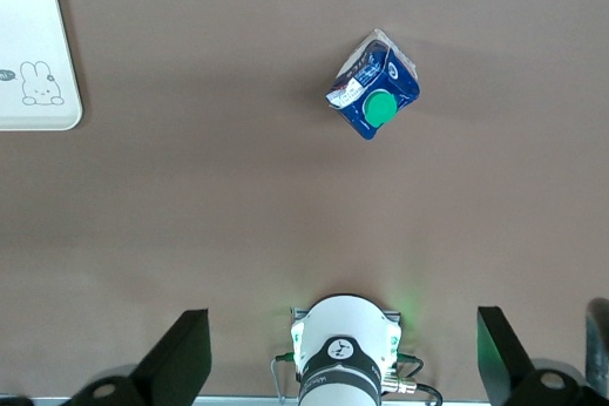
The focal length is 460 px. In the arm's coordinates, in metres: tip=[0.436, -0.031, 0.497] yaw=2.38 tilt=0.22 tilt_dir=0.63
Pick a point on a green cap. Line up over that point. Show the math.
Green cap: at (379, 107)
Spot straight below the gripper: (370, 110)
Gap right in the picture ~ 0.008 m
Gap up in the picture ~ 0.002 m
Picture right, in the arm's axes = (cos(yaw), sin(yaw)) = (cos(2.38), sin(2.38)) = (-0.724, 0.690)
Picture up, in the arm's axes = (-sin(yaw), cos(yaw)) = (-0.690, -0.724)
Move = gap right * picture right + gap up * picture up = 0.008 * (-0.724, 0.690) + 0.002 * (-0.690, -0.724) = (-0.007, 0.004) m
Goal = tip + move = (0.436, -0.031) + (-0.007, 0.004) = (0.429, -0.027) m
Length of the move = sqrt((-0.007)**2 + 0.004**2) = 0.008 m
Lined up before moving (within 0.02 m)? 0.008 < 0.02, so yes
